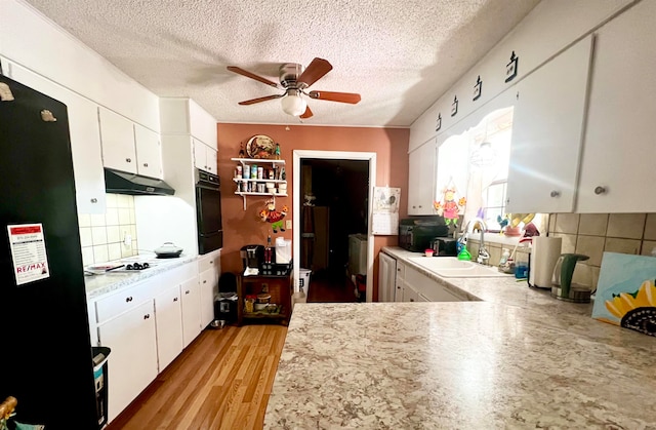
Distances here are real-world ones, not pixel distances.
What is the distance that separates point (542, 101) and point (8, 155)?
2.10 metres

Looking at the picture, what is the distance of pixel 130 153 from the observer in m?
1.93

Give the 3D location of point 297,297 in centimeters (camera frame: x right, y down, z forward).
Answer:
(-39, 105, 304)

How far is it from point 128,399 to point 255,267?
1.46 m

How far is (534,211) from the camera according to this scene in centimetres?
120

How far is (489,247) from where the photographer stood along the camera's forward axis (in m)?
1.94

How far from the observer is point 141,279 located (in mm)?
1605

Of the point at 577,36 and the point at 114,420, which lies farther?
the point at 114,420

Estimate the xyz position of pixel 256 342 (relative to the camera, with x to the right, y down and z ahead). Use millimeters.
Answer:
(-722, 1289, 2410)

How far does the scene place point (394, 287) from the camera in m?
2.52

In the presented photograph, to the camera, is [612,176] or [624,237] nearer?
[612,176]

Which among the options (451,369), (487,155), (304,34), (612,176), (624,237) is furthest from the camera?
(487,155)

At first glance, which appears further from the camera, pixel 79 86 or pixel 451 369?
pixel 79 86

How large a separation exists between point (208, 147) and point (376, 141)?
2017 mm

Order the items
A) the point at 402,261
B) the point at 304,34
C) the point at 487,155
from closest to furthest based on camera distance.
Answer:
1. the point at 304,34
2. the point at 487,155
3. the point at 402,261

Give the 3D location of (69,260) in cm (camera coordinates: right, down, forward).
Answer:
(-99, 17, 90)

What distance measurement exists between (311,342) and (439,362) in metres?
0.36

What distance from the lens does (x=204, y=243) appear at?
246 centimetres

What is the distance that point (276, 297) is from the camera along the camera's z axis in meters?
2.88

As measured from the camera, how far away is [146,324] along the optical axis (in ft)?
5.45

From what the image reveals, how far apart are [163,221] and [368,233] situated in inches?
90.3

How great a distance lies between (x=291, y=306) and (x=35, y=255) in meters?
2.28

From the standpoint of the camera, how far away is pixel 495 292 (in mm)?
1209
